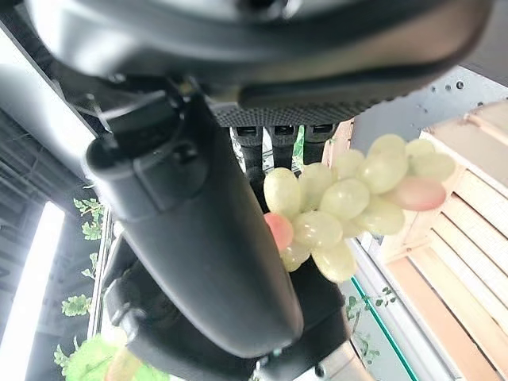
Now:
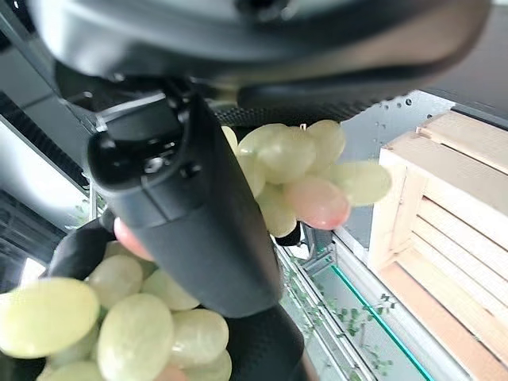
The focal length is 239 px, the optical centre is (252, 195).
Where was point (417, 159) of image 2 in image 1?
[460, 147]
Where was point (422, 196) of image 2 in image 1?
[452, 192]
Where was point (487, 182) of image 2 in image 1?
out of view
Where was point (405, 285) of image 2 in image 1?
[412, 280]
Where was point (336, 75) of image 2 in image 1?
on the gripper
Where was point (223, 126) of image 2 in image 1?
hidden
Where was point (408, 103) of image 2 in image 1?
[459, 87]
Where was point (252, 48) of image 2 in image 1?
on the gripper
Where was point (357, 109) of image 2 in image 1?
on the gripper
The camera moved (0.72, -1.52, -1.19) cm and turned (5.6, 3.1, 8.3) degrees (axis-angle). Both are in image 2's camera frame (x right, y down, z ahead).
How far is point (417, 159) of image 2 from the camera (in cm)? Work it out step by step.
Same point in image 1: (460, 147)
Lens distortion: small
With the camera's turn undone = (460, 147) rotated by (-5.6, -3.1, -8.3) degrees = (428, 146)
Shift in y = 146 - 159 = -13 px
Pixels from centre = 146 - 195 = -49 px
Depth = (focal length * move down - pixels from centre * move ahead) / shift = (239 * (-1.52) - (-49) * (-1.19)) / (-13) = (-363.28 - 58.31) / (-13) = -421.59 / (-13) = 32.4 cm
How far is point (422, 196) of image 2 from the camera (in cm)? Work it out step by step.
Same point in image 1: (452, 192)
Lens distortion: small
With the camera's turn undone = (452, 192) rotated by (-5.6, -3.1, -8.3) degrees = (430, 188)
Shift in x = 430 - 422 = 8 px, too small to triangulate
Estimated depth: about 49.9 cm
